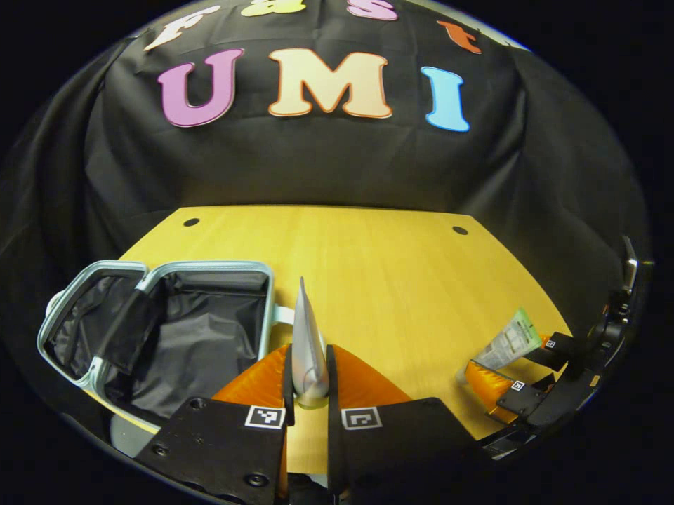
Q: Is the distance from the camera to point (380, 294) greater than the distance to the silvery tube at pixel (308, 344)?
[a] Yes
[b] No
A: [a] Yes
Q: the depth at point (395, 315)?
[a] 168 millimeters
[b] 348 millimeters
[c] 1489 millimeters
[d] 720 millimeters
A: [b] 348 millimeters
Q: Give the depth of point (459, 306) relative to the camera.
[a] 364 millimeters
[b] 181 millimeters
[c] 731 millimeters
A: [a] 364 millimeters
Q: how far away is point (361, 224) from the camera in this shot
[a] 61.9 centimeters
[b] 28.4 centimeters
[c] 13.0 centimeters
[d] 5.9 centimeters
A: [a] 61.9 centimeters
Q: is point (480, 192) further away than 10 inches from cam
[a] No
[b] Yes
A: [b] Yes
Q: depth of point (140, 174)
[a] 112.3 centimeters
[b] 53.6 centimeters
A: [b] 53.6 centimeters
